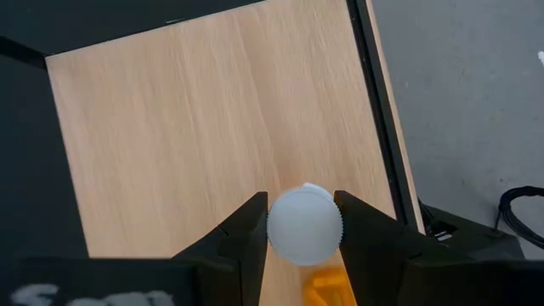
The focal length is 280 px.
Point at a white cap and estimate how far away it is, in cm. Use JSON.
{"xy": [304, 217], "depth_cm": 9.4}
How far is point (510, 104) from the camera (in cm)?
101.7
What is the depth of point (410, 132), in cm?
103.1
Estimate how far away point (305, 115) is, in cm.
17.0
